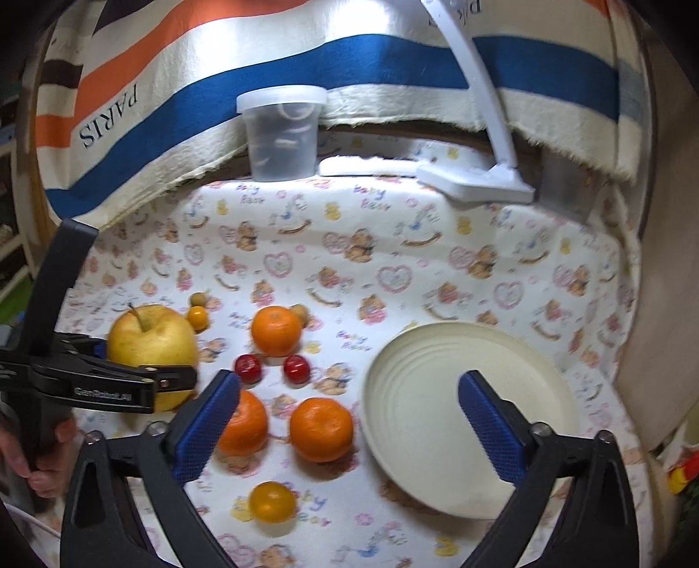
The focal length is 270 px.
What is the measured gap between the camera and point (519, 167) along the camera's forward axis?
24.6cm

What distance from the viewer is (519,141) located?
0.230m

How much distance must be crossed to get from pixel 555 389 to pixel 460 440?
111mm

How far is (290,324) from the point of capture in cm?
23.7

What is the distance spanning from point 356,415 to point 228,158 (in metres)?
0.307

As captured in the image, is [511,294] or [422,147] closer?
[511,294]

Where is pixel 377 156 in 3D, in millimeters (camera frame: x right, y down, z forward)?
(37, -185, 324)

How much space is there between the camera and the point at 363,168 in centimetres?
27.8

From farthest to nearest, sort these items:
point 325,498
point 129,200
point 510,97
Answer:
point 129,200 → point 510,97 → point 325,498

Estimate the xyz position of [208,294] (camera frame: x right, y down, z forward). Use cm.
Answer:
(-18.6, 0.0, 32.0)

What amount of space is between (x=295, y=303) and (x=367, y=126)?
0.255 meters

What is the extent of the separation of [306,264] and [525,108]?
290 millimetres

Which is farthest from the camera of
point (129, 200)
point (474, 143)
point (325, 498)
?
point (474, 143)

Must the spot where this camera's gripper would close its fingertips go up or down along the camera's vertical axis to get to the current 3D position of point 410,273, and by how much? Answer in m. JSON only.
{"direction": "up", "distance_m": 0.059}

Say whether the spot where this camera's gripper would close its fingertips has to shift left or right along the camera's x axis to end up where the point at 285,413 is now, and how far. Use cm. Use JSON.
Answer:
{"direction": "left", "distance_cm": 5.2}

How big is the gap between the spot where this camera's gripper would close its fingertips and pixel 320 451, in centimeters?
6.5

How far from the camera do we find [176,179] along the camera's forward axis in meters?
0.246

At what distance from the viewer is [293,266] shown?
11.66 inches

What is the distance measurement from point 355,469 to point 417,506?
0.050 meters

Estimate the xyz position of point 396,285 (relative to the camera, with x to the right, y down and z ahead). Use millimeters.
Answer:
(50, -9, 283)

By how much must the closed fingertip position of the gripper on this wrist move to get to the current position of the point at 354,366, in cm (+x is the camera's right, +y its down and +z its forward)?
(0.3, 3.0, 11.1)

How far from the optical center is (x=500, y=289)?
26.1 cm

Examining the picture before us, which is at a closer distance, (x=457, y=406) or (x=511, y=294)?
(x=457, y=406)

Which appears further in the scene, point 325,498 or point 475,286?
point 475,286

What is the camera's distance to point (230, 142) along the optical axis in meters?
0.259

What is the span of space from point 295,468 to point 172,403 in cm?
11.2

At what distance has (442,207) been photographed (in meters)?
0.238
